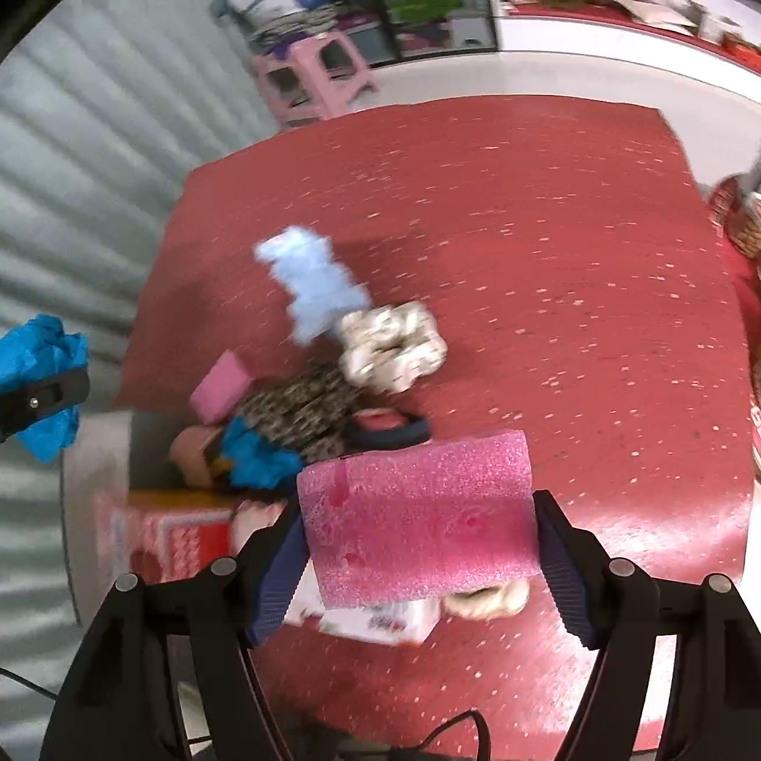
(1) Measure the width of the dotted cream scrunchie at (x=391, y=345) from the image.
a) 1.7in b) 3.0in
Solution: b
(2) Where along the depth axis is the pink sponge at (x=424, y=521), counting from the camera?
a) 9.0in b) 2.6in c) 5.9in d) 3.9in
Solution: d
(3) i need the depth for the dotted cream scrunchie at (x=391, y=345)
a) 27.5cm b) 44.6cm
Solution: a
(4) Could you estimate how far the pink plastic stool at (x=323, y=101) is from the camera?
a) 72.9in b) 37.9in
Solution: b
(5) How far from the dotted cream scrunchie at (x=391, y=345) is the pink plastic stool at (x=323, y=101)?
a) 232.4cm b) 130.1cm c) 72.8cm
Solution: b
